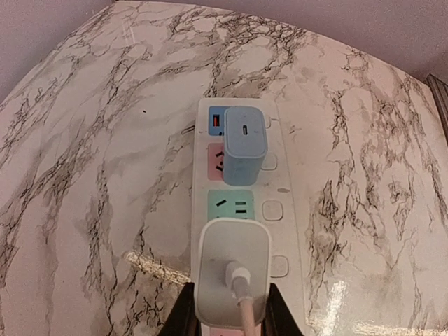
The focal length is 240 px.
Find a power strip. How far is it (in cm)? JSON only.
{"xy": [264, 202], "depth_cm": 17.5}
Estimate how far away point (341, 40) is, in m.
0.361
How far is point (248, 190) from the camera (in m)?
0.178
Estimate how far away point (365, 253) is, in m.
0.188
